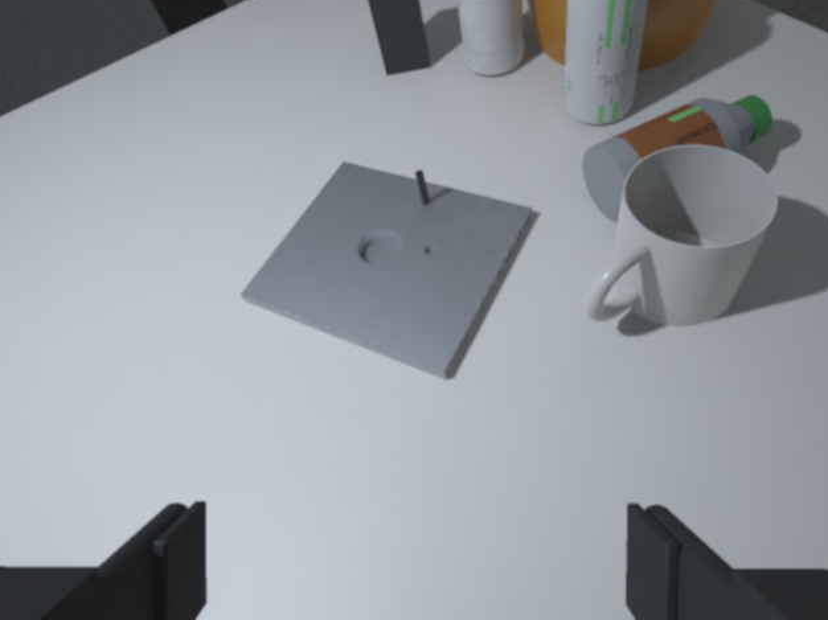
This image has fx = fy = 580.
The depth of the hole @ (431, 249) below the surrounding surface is 0.004 m.
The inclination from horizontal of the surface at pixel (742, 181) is 90 deg.
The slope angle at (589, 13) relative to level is 90 deg.
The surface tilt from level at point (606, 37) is 90 deg.
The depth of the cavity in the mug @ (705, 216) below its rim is 0.072 m.
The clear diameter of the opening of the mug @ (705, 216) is 0.073 m.
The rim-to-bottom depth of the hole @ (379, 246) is 0.008 m.
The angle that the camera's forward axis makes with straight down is 35 deg.
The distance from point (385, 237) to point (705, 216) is 0.215 m.
